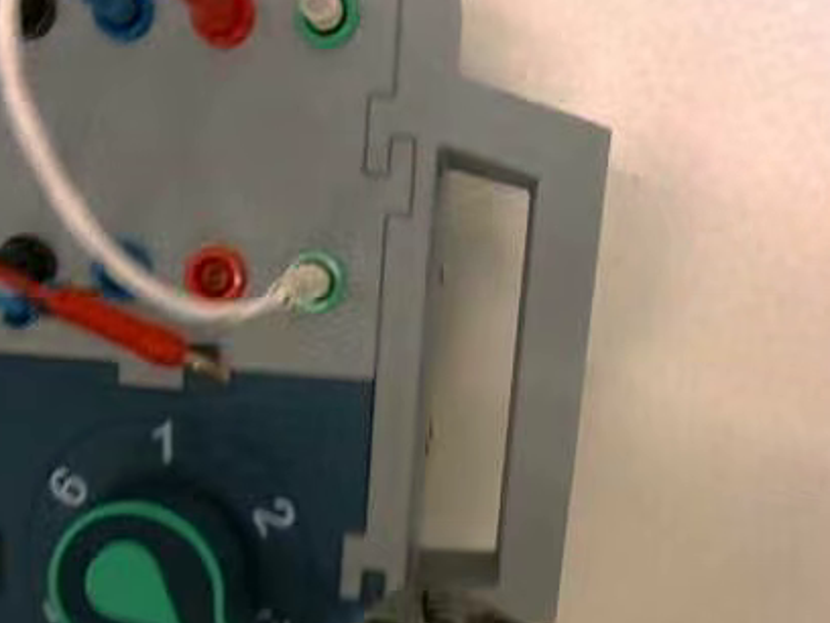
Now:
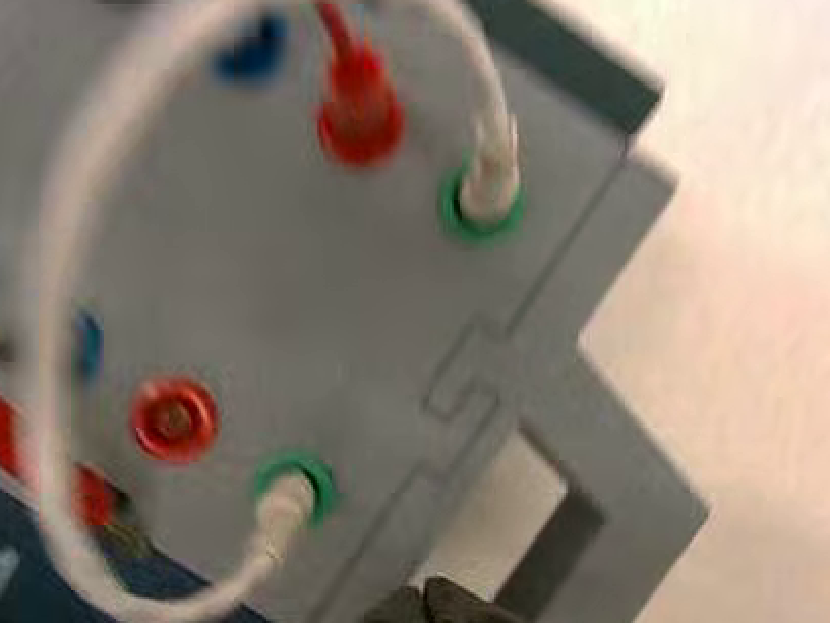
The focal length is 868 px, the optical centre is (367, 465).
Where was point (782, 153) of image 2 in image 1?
out of view
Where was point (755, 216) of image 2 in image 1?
out of view
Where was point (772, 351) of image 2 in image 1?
out of view
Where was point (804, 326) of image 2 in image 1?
out of view
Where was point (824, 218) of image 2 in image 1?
out of view
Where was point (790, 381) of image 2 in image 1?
out of view
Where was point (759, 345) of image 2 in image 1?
out of view
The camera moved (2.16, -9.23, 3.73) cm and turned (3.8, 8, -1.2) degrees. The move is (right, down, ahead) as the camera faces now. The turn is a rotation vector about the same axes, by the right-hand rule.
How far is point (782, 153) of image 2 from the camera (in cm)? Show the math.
Match in image 1: out of view, so can't triangulate
Depth ≈ 16.9 cm
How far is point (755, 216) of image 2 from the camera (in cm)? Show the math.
Match in image 1: out of view, so can't triangulate
Depth ≈ 17.0 cm
